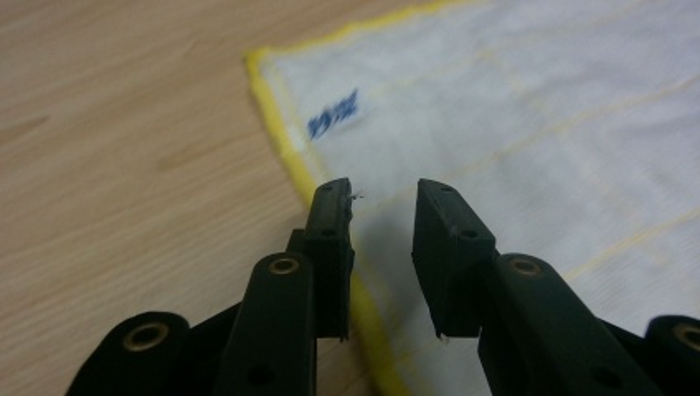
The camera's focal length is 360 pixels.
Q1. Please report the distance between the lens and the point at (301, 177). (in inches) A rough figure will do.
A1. 5 in.

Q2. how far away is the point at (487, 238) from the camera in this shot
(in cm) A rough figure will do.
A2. 7 cm.

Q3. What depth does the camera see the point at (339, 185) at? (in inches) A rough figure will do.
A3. 4 in.

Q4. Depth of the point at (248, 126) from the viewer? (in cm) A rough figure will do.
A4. 15 cm.

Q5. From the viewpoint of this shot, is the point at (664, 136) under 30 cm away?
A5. Yes.

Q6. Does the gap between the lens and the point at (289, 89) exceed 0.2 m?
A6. No.

